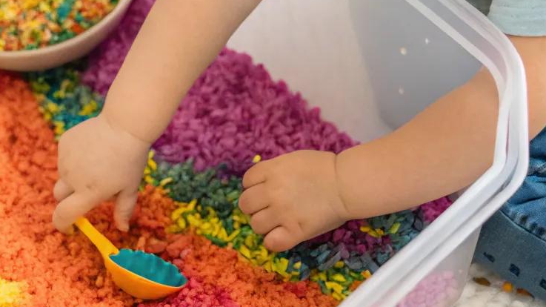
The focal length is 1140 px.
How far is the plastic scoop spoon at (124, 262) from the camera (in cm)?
82.3
